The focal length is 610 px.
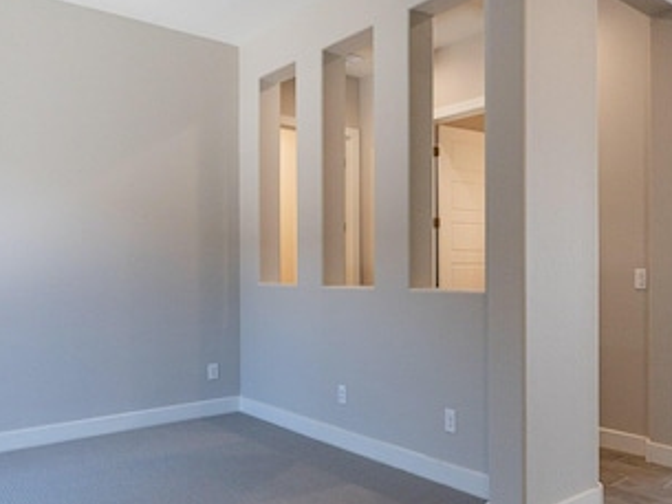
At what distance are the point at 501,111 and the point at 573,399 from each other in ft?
4.44

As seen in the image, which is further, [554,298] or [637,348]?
[637,348]

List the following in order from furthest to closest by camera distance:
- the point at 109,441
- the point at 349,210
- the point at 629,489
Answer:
the point at 349,210, the point at 109,441, the point at 629,489

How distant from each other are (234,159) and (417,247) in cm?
229

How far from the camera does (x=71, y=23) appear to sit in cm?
465

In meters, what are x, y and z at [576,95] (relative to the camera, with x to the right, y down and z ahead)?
(1.12, -0.73, 2.74)

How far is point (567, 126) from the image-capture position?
2696mm

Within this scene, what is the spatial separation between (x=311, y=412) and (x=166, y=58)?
2.89m

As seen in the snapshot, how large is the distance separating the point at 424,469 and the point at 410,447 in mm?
155

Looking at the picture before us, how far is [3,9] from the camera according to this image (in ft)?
14.5

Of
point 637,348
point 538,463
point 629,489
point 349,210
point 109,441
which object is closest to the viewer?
point 538,463

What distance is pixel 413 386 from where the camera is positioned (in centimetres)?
349

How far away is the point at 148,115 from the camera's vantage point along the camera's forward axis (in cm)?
493

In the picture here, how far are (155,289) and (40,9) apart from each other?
6.68 ft

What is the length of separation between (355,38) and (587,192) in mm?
1925

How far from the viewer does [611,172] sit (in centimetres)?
381

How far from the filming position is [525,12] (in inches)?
99.6

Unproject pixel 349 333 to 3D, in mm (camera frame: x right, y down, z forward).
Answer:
(110, 527, 3973)

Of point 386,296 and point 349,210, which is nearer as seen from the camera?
point 386,296

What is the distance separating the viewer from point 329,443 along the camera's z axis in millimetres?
4133

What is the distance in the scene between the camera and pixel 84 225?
184 inches

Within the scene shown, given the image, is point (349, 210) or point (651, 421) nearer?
point (651, 421)

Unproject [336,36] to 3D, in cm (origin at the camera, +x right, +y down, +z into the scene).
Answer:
(3, -141, 412)
